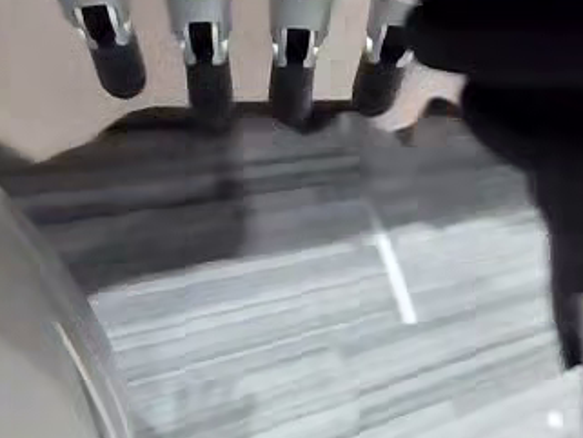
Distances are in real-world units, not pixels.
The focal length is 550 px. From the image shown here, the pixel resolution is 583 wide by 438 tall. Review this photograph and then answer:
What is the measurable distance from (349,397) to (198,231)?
25.2 centimetres

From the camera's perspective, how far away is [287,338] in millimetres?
620

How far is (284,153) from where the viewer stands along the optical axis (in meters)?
0.706

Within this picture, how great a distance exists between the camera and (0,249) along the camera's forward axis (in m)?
0.197

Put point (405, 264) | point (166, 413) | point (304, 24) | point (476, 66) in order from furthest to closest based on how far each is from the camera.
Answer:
point (405, 264) → point (166, 413) → point (304, 24) → point (476, 66)

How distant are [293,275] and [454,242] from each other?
0.242 metres

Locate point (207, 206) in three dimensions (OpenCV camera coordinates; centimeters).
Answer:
(-9.8, -1.6, 65.0)

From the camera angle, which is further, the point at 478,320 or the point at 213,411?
the point at 478,320

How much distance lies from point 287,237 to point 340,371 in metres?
0.167

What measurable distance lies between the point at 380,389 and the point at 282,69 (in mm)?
539

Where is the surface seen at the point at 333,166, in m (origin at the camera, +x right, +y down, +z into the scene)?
(0.056, -0.071, 0.726)

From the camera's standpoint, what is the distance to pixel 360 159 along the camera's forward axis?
2.437 feet

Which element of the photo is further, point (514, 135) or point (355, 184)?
point (355, 184)

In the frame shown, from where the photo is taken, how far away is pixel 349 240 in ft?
2.278

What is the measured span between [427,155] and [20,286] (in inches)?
25.97

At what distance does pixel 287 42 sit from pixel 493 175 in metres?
0.719

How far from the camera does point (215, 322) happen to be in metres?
0.599

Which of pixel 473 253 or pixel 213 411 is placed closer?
pixel 213 411

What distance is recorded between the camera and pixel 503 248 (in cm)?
76.5

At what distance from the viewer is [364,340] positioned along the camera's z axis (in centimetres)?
65.3

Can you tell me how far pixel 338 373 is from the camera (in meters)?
0.626

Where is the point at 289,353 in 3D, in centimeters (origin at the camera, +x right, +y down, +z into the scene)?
(-0.1, 14.8, 61.6)

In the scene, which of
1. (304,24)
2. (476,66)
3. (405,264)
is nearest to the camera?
(476,66)
